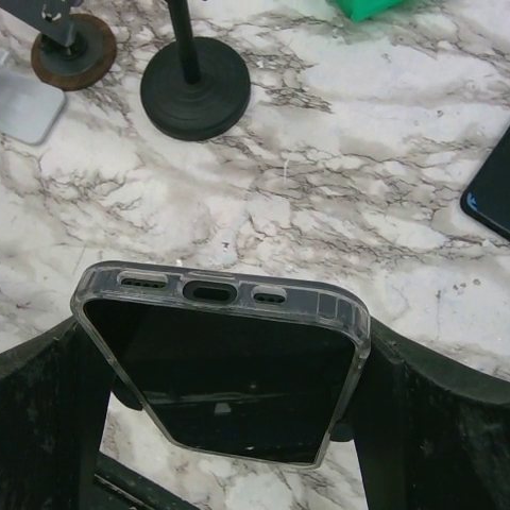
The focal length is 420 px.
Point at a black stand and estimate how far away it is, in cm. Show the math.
Location: (194, 87)
Opposite edges: (152, 59), (249, 92)
Size in the image = sqrt((249 - 152)^2 + (92 - 59)^2) = 102 px
Actual size ≈ 10.7 cm
Depth = focal length * actual size / size in the image = 420 * 10.7 / 102 = 44.1 cm
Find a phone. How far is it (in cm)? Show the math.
Location: (242, 363)
Opposite edges: (99, 348), (357, 380)
Size in the image = sqrt((357 - 99)^2 + (380 - 348)^2) = 260 px
Actual size ≈ 7.4 cm
Depth = focal length * actual size / size in the image = 420 * 7.4 / 260 = 12.0 cm
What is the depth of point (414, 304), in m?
0.363
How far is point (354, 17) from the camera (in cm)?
40.4
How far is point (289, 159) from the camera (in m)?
0.403
